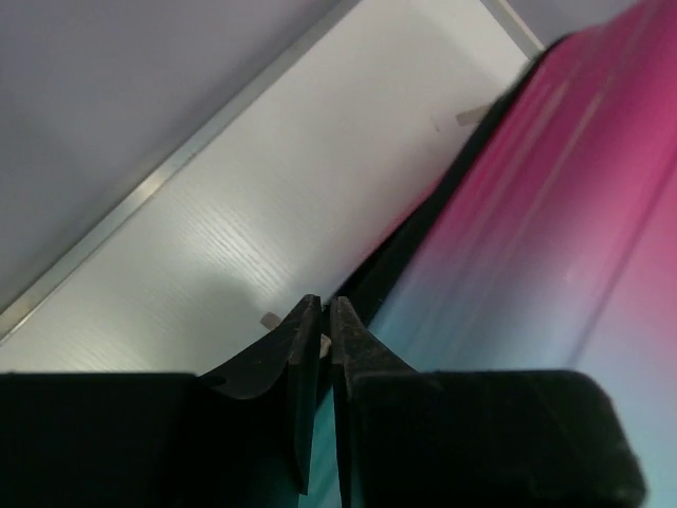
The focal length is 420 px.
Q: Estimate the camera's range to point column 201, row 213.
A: 32.9 cm.
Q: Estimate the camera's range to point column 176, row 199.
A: 32.4 cm.
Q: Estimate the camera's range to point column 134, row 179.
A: 31.9 cm.
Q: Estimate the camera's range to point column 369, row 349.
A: 9.5 cm.
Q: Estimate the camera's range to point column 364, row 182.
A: 36.6 cm.
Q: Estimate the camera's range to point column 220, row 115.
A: 33.7 cm.
